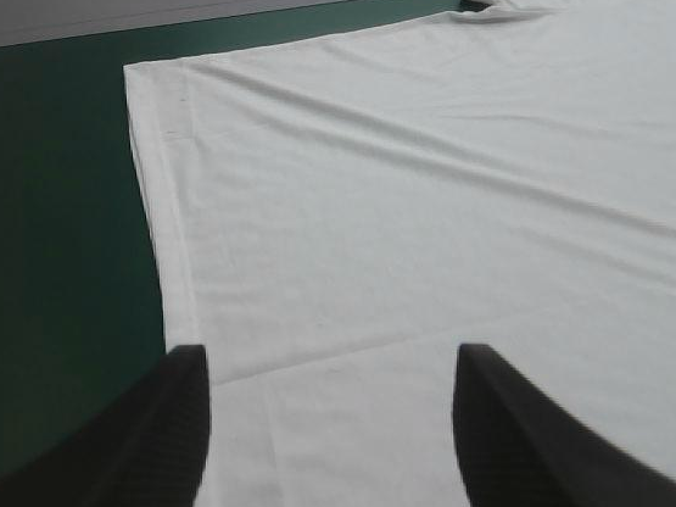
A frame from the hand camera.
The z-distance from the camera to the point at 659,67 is 58.6 cm.
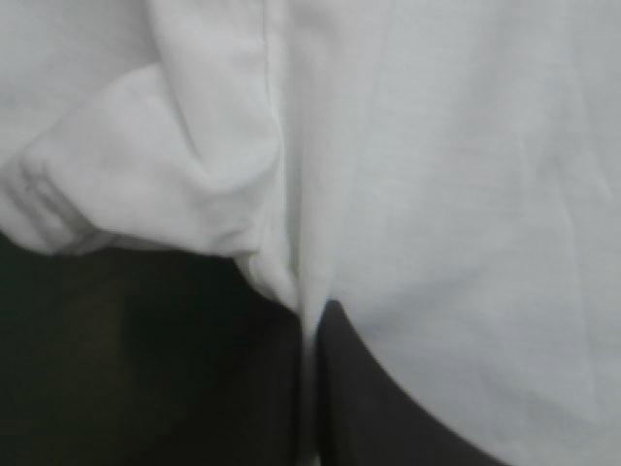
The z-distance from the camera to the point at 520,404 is 12.5 cm.
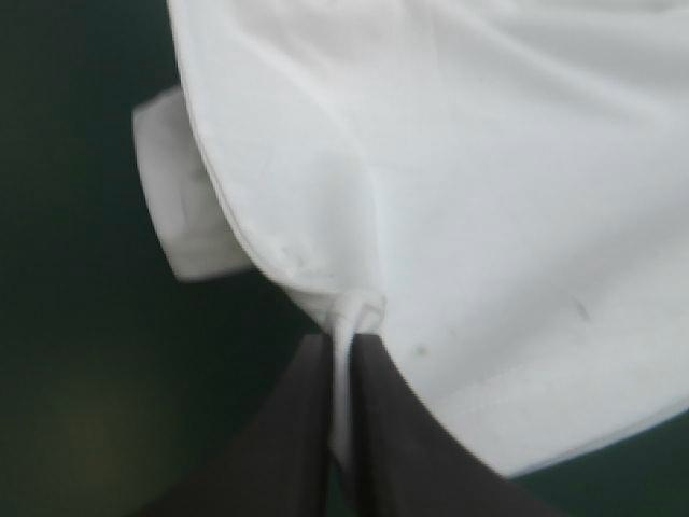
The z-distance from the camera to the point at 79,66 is 29.4 cm.
